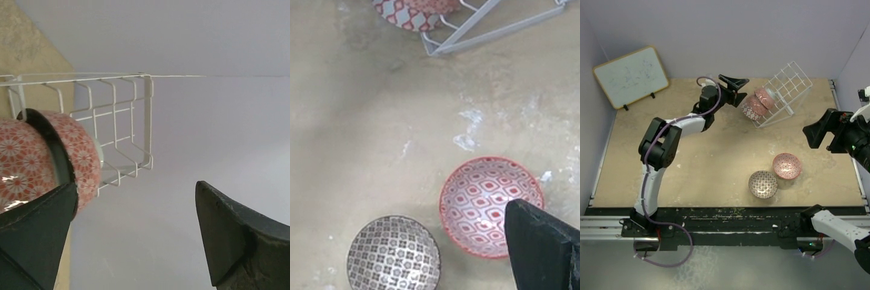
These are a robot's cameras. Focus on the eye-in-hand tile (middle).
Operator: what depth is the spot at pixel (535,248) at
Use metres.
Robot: 0.120
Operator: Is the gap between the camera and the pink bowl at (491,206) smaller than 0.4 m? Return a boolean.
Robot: false
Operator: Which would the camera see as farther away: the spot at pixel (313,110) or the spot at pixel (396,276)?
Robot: spot at pixel (313,110)
